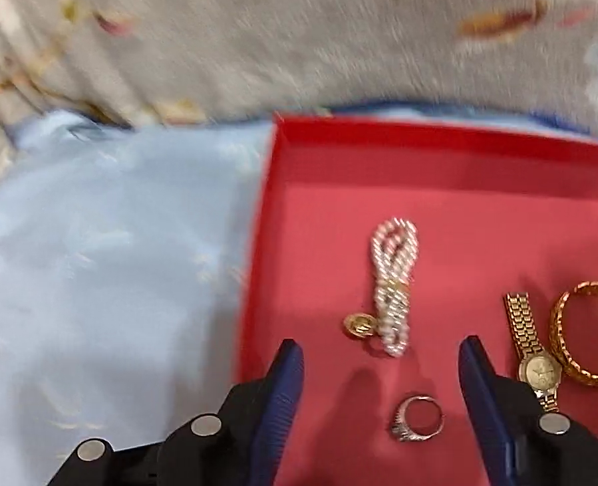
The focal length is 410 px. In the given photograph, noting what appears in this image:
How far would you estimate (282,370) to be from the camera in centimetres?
10.4

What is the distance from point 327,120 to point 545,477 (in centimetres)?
17.2

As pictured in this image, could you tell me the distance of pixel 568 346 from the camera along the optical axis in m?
0.162

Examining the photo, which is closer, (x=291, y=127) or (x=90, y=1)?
(x=291, y=127)

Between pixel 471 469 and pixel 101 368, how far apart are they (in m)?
0.173

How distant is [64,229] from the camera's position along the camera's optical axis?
0.223 metres

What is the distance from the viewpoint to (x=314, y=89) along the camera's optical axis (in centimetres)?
27.9

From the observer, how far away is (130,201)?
9.25 inches

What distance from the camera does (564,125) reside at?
0.258 metres

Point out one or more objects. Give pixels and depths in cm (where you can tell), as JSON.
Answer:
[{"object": "pearl necklace", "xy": [394, 284]}, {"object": "pale blue sheet", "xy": [66, 287], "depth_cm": 20.2}, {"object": "gold bangle", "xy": [597, 334]}, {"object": "gold watch", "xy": [535, 350], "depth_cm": 16.0}, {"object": "ring", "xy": [419, 418]}]

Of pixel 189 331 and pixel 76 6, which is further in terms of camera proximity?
pixel 76 6

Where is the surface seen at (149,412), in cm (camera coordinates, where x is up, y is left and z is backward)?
(-7.5, 7.0, -16.5)

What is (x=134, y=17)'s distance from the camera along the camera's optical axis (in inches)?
9.18

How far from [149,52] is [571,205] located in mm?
302

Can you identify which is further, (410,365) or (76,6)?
(76,6)

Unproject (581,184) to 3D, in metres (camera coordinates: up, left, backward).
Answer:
(0.036, -0.168, -0.201)

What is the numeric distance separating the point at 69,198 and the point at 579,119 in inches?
14.54

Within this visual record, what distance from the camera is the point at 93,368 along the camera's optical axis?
0.581 ft
